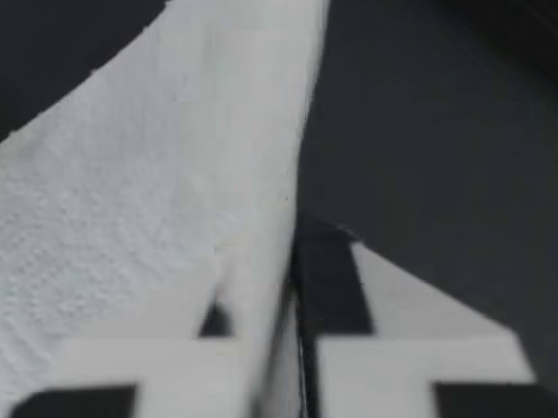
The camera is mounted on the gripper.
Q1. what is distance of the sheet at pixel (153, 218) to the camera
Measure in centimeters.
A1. 19.5 centimeters

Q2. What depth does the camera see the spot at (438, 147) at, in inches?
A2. 8.7 inches

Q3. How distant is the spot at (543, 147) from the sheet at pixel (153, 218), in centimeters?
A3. 12.4 centimeters

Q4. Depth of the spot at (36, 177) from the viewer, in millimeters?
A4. 192 millimeters

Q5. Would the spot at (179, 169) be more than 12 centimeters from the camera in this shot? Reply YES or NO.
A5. YES

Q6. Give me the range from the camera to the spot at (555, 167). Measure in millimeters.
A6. 228 millimeters

